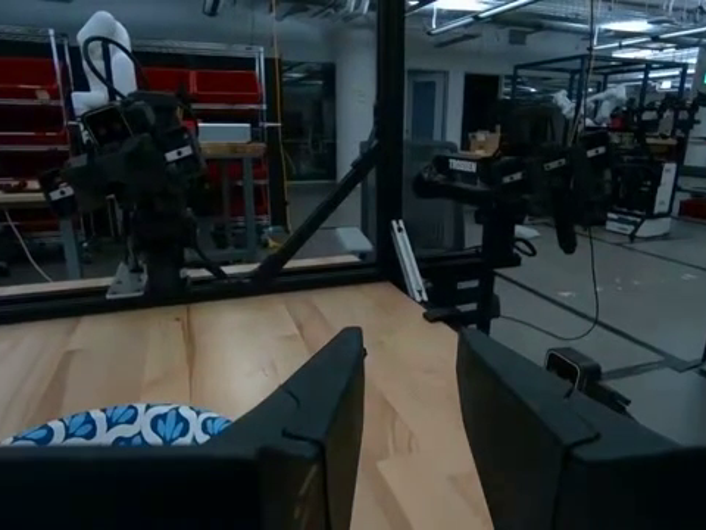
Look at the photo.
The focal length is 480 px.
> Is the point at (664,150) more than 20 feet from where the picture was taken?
Nope.
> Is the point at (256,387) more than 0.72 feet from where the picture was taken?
Yep.
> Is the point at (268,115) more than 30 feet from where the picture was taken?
Nope.
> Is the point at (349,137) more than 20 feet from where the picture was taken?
Nope.
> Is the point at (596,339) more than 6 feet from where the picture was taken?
Yep.
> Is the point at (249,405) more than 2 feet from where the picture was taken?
Nope.
